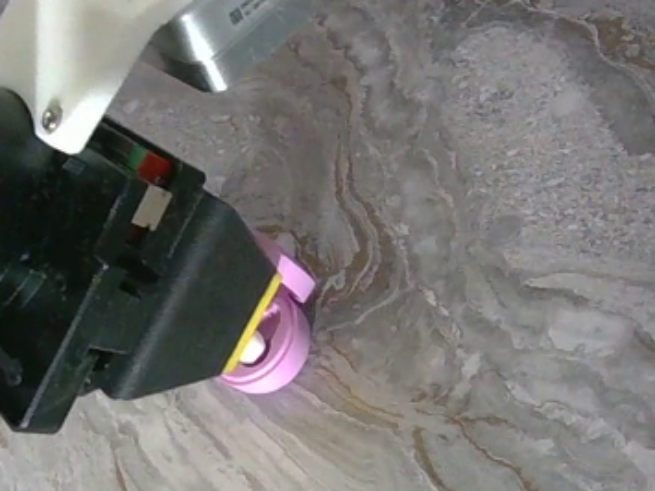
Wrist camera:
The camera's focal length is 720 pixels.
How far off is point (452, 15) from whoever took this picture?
about 32.6 centimetres
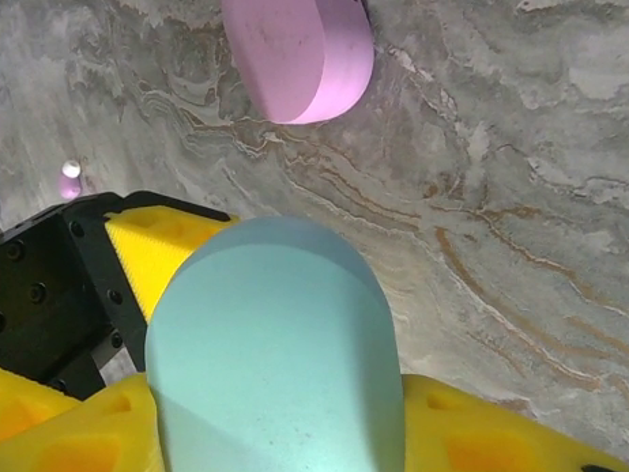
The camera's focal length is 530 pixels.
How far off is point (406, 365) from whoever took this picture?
about 17.1 centimetres
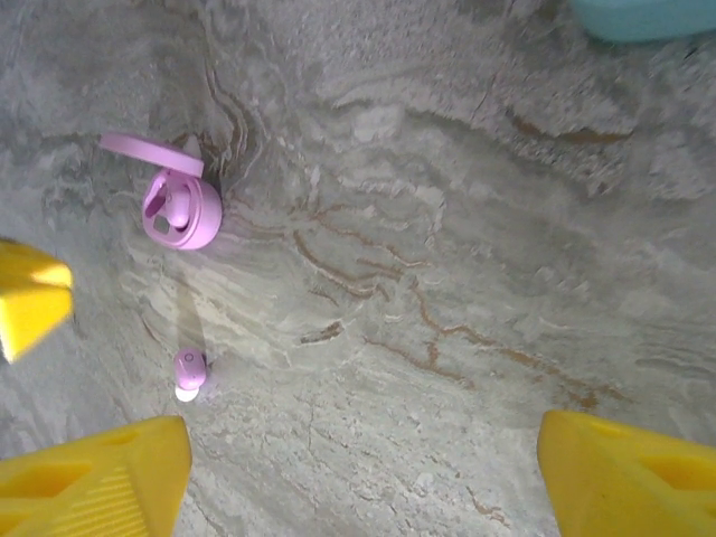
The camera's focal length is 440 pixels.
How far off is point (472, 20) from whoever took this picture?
about 16.2 centimetres
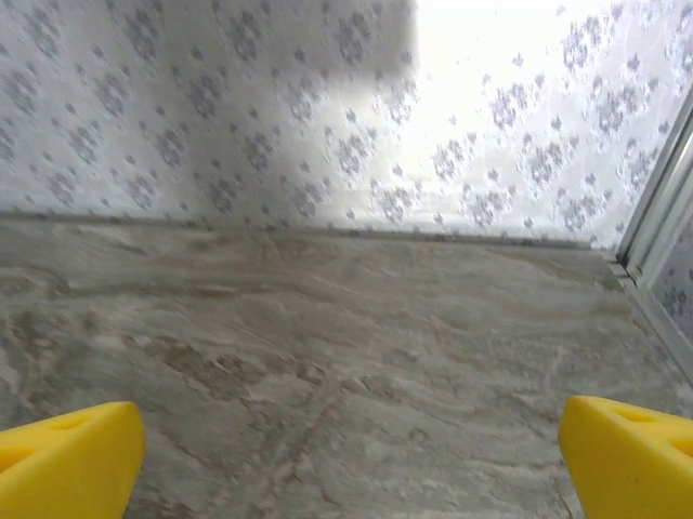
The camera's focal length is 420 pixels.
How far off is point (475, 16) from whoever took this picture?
about 42.3 centimetres
